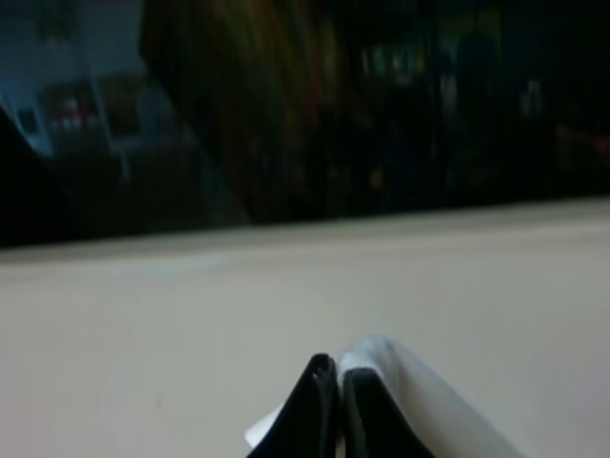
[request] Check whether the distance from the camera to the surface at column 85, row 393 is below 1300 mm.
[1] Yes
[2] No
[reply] [1] Yes
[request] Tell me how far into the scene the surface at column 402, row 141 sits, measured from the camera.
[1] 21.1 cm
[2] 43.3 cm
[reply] [2] 43.3 cm
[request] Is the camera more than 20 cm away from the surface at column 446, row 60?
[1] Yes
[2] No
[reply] [1] Yes
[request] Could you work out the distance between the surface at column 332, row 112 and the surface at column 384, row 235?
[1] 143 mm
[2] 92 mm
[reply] [1] 143 mm
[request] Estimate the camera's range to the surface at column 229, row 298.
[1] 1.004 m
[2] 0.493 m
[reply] [2] 0.493 m
